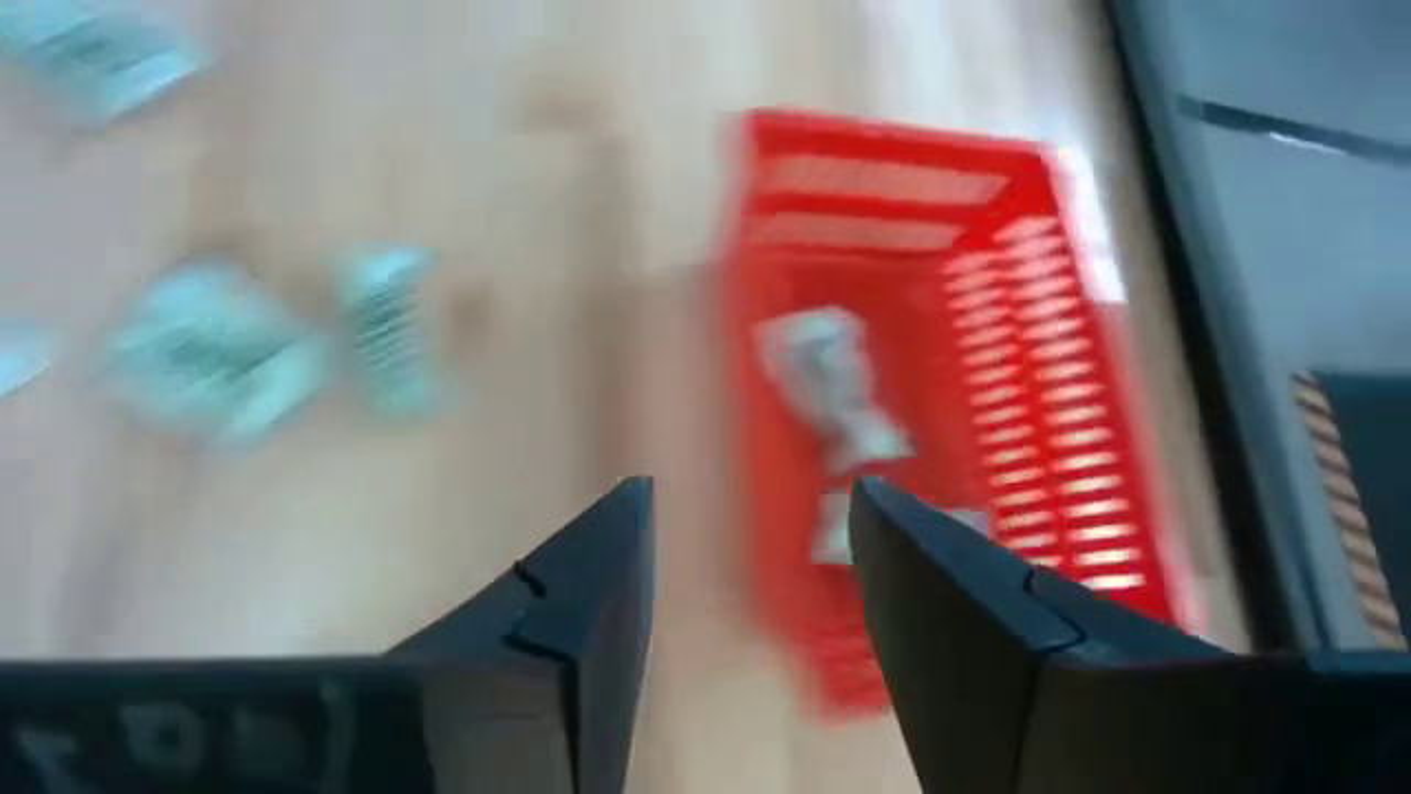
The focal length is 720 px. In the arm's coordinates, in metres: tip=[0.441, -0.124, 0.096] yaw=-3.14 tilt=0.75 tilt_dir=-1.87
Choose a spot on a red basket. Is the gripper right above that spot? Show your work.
Red basket: at (905, 228)
Going straight down, the gripper lands at: (641, 580)
Offset right in the image ≈ 0.082 m
Offset up in the image ≈ 0.116 m
Image right, in the arm's axes = (cos(yaw), sin(yaw)) = (cos(-3.14), sin(-3.14)) = (-1.000, -0.002)
Image up, in the arm's axes = (-sin(yaw), cos(yaw)) = (0.002, -1.000)
Move = offset right × image right + offset up × image up = 0.082 × (-1.000, -0.002) + 0.116 × (0.002, -1.000) = (-0.082, -0.116) m
Target = tip + move = (0.441, -0.124) + (-0.082, -0.116) = (0.359, -0.240) m
Length of the move = √((-0.082)² + (-0.116)²) = 0.142 m
Lined up (within 0.02 m)? 0.142 ≥ 0.02, so no
